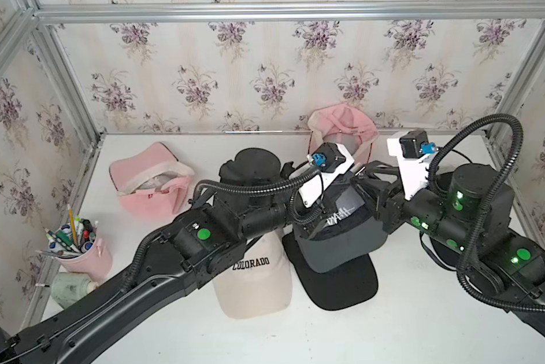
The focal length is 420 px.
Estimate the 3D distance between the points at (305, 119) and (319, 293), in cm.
52.9
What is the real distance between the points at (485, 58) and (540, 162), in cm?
30.6
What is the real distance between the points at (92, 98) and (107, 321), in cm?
90.0
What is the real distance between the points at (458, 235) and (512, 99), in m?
0.791
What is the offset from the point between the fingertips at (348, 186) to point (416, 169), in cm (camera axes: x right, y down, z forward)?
8.0, -2.5, -8.3
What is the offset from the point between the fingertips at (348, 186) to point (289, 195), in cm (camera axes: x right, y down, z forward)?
-9.3, 1.1, -8.3
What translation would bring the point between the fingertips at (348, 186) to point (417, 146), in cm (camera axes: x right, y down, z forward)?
7.6, -5.5, -10.2
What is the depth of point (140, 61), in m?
1.097
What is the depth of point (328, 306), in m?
0.890
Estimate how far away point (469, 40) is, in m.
1.072
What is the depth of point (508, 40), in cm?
106.0
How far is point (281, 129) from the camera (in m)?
1.274
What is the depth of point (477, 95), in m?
1.195
